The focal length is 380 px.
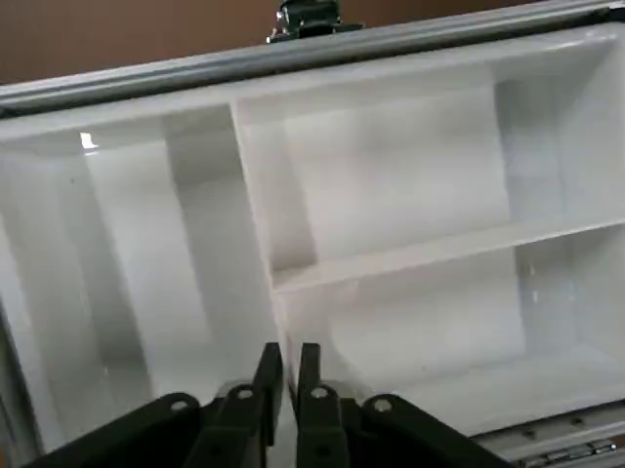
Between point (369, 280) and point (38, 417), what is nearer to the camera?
point (38, 417)

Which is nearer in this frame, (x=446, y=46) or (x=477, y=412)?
(x=446, y=46)

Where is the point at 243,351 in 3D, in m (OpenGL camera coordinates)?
(-0.031, -0.050, -0.169)

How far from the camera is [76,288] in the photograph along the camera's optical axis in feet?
0.507

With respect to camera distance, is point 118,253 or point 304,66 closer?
point 304,66

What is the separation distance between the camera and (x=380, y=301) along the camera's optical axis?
17.2 centimetres

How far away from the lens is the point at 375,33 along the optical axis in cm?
12.0

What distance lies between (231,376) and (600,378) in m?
0.159

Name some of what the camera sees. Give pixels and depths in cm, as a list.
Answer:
- white partition (392, 184): 16.5 cm

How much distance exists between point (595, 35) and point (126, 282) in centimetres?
20.3

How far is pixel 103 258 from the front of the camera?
15.8 cm

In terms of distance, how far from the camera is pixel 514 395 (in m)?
0.162

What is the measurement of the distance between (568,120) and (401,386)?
0.455ft

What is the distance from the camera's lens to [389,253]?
0.165 metres

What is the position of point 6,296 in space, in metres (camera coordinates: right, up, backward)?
(-0.101, -0.019, -0.124)

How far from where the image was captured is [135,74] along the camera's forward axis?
114 millimetres

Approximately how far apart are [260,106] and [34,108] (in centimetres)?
7.1

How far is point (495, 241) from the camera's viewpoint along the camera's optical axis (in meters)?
0.159
